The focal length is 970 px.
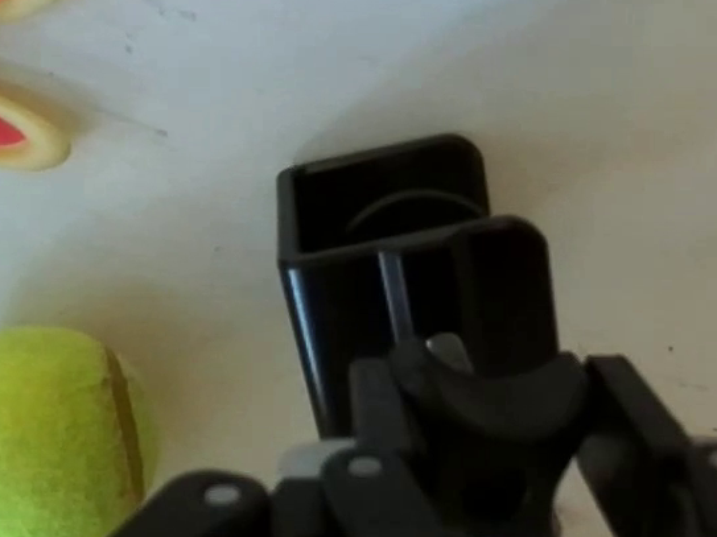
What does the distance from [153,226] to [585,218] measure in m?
0.12

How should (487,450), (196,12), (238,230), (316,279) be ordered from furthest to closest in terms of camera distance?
(238,230)
(196,12)
(316,279)
(487,450)

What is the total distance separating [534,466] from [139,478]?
0.384ft

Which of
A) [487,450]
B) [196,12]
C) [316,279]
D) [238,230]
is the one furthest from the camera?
[238,230]

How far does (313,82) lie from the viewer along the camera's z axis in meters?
0.25

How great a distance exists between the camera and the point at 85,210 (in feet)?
0.83

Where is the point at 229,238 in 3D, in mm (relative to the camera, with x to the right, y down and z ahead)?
(-35, -8, 260)

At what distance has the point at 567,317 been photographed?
277 mm

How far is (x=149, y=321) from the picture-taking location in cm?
26.6

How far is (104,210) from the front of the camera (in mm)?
254

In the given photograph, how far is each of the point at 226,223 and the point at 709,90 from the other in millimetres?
131

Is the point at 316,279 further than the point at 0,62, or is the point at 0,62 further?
the point at 0,62

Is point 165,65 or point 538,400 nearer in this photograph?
point 538,400

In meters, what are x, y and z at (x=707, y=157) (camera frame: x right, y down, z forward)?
(0.093, -0.030, 0.264)

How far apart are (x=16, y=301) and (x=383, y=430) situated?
0.16m

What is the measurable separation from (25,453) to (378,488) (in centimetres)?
12.3

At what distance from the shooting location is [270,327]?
0.27 m

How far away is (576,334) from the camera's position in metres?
0.28

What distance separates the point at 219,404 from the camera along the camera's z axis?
0.906ft

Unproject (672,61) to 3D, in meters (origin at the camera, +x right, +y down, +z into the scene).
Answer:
(0.081, -0.053, 0.254)

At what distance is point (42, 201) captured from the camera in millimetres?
252

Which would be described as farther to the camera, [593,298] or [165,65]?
[593,298]

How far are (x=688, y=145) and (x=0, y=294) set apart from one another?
0.19 metres
